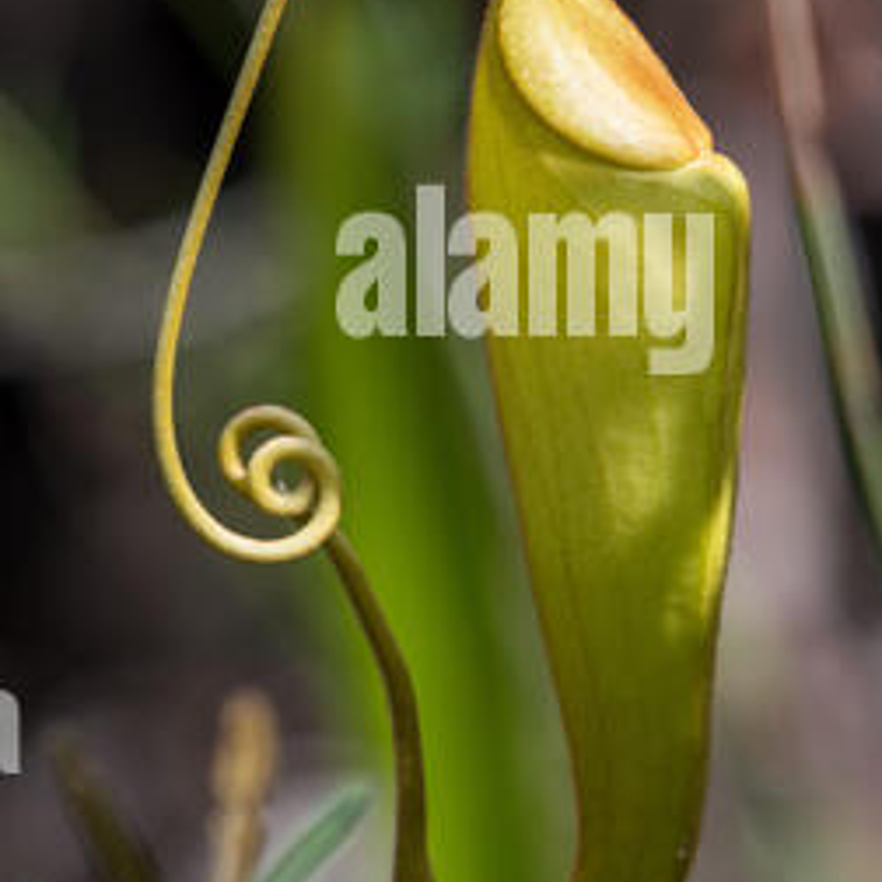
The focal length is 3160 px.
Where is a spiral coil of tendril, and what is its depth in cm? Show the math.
Pixel: (278, 488)
Opposite edges: (250, 407), (320, 547)
Span in pixels = sqrt((320 - 250)**2 + (547 - 407)**2) = 157 px
Physical span ~ 1.9 cm
Distance from the camera = focal length * physical span / span in pixels = 3160 * 1.9 / 157 = 38.2 cm
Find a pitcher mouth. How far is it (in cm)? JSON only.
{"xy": [589, 64], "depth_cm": 37.9}
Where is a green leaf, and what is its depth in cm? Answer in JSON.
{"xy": [124, 862], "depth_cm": 41.9}
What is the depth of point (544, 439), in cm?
38.2
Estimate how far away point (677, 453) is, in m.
0.379
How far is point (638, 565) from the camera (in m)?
0.380
